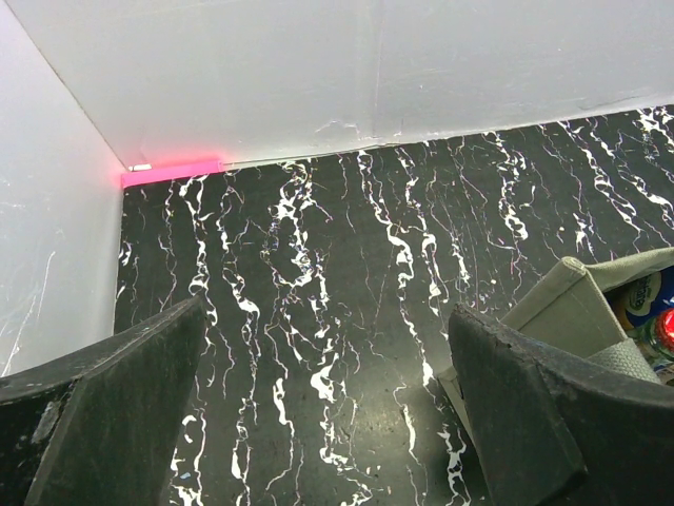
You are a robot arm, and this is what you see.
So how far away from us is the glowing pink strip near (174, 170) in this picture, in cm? 65.1 cm
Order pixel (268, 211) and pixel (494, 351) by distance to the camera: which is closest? Pixel (494, 351)
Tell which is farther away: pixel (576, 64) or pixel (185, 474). Pixel (576, 64)
